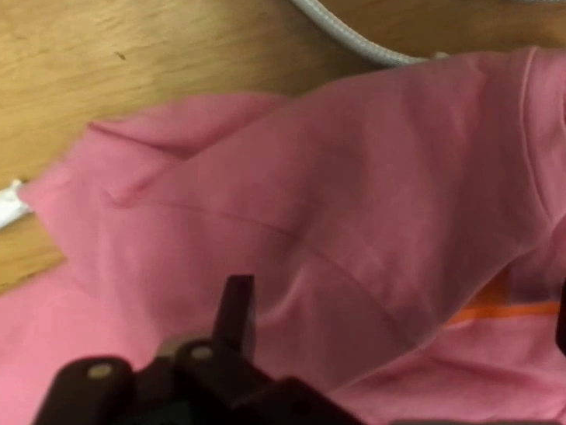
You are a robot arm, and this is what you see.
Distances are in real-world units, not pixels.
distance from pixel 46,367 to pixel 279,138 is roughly 0.116 metres
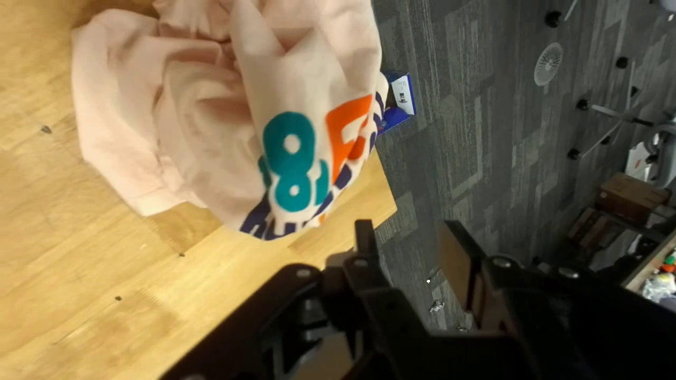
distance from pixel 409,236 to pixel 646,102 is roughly 2.452 metres
